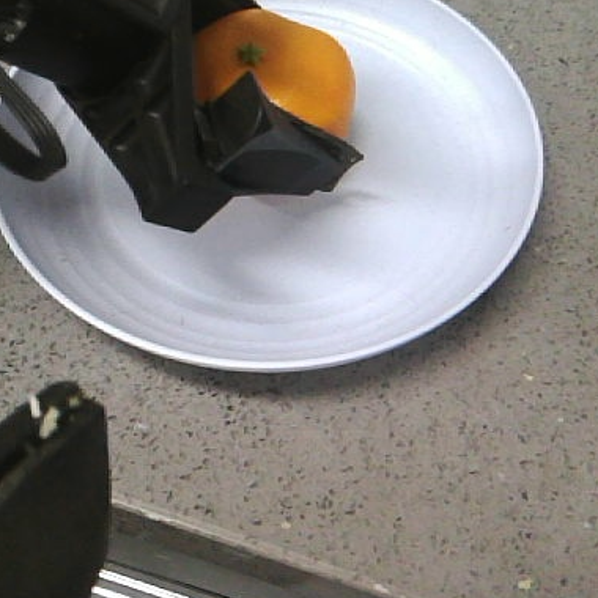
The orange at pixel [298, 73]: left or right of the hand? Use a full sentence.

Relative to the gripper, the orange at pixel [298, 73] is on the left.

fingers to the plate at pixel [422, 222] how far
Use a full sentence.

From the end effector fingertips to the plate at pixel [422, 222] it is 21.5 centimetres.

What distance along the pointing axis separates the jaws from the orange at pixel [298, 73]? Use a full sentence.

The along-axis distance from the fingertips to the orange at pixel [298, 73] works out to 19.7 centimetres.

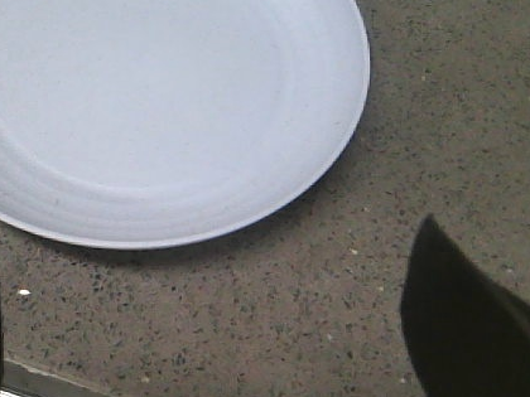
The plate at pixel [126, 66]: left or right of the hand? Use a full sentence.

Relative to the gripper, the plate is on the left.

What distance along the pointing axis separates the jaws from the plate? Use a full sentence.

The along-axis distance from the fingertips to the plate works out to 21.2 centimetres.

